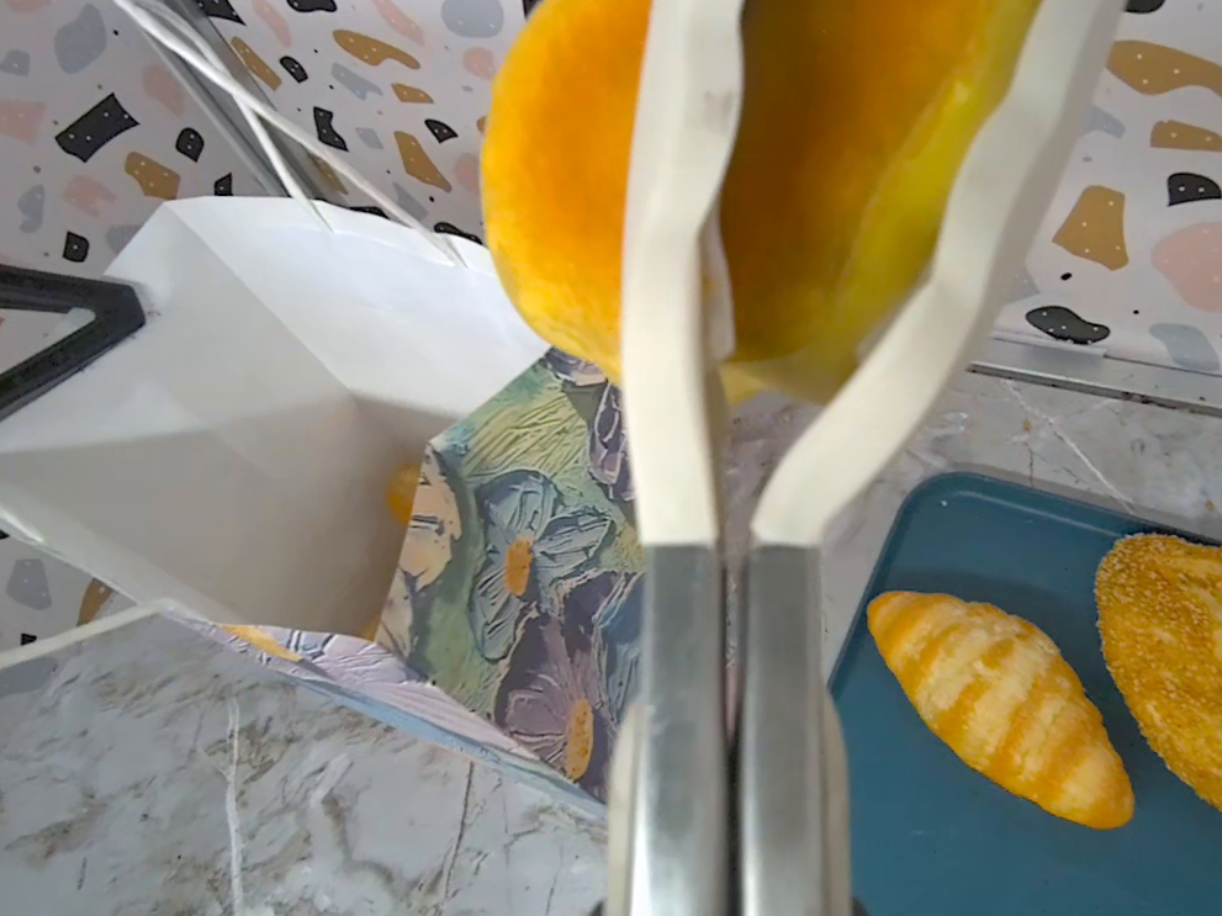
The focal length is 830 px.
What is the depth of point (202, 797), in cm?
50.0
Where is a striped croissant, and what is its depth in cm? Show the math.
Position in the image: (980, 668)
Edges: (957, 753), (1058, 652)
Apparent size = √((1058 - 957)² + (753 - 652)²) = 143 px
True size ≈ 6.3 cm
Distance from the camera = focal length · true size / apparent size = 830 · 6.3 / 143 = 36.6 cm
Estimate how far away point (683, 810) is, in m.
0.069
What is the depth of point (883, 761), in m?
0.409
